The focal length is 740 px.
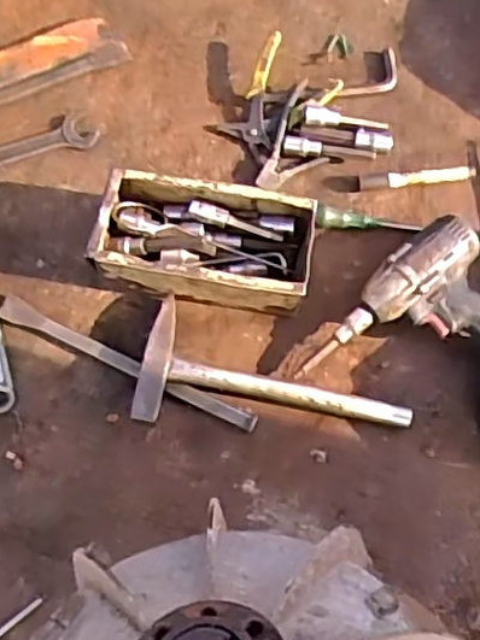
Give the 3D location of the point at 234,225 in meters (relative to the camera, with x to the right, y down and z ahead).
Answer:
(-0.005, -0.096, 0.760)

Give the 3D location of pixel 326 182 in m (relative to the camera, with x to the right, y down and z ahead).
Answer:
(0.095, -0.151, 0.811)

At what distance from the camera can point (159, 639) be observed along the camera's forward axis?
36.6 centimetres

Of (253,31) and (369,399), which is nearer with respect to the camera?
(369,399)

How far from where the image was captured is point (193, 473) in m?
0.727

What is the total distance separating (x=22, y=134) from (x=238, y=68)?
251 mm

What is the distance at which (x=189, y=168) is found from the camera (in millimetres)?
815

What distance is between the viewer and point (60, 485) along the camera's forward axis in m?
0.715

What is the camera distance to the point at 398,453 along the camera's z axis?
74.0 cm

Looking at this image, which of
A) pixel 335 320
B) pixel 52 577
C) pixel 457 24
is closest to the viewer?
pixel 52 577

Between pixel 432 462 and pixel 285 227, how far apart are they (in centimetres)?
28.0

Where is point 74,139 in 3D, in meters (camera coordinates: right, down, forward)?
(-0.179, -0.195, 0.805)

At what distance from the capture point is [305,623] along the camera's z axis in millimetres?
388

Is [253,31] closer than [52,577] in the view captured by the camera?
No

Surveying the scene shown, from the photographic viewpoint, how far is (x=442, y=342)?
30.17 inches

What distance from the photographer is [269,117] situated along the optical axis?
824 mm

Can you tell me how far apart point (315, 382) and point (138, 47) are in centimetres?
42.8

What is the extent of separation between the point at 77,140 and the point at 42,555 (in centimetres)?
42.7

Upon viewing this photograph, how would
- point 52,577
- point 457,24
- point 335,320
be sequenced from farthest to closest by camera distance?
point 457,24
point 335,320
point 52,577

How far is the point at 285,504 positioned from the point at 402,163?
1.265 ft

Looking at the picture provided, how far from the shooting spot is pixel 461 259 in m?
0.737

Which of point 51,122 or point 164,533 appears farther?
point 51,122

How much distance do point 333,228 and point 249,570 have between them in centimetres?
45.0
